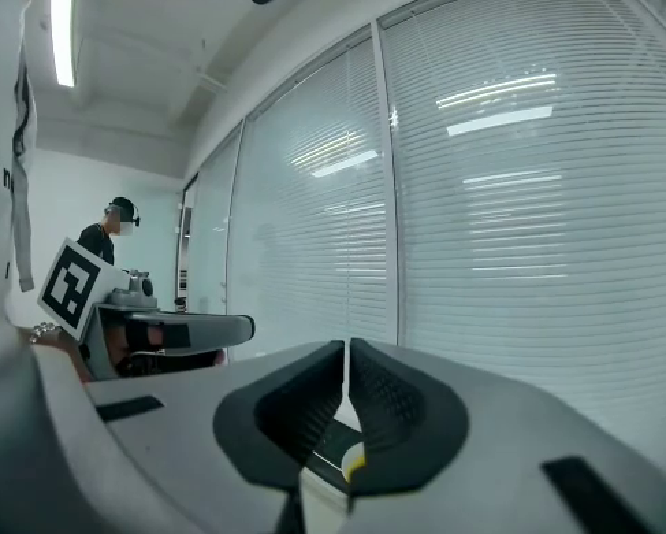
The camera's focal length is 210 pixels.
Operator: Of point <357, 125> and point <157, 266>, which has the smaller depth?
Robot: point <357, 125>
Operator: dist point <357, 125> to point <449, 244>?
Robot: approx. 51.4 centimeters
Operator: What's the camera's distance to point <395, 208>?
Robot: approx. 53.5 centimeters
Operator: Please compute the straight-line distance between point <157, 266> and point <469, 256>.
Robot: approx. 333.1 centimeters
